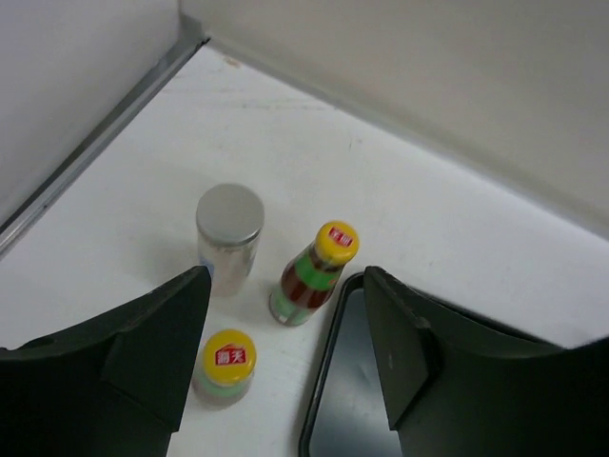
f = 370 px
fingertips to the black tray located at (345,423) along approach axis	14 mm
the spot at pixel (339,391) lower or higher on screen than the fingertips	lower
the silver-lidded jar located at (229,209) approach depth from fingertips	136 mm
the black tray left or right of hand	right
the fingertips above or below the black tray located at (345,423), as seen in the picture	above
